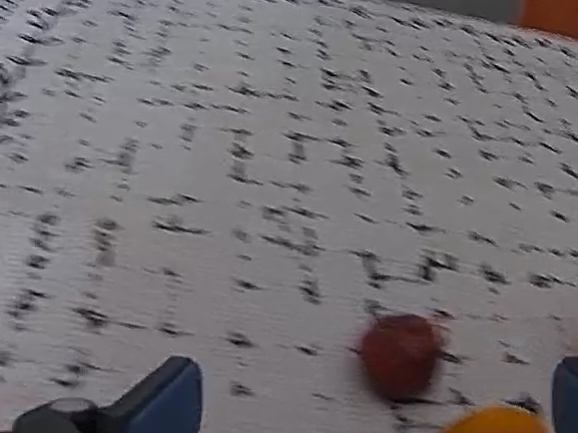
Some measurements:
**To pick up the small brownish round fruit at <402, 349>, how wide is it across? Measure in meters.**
roughly 0.023 m

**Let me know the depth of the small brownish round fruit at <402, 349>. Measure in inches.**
Close to 8.1 in.

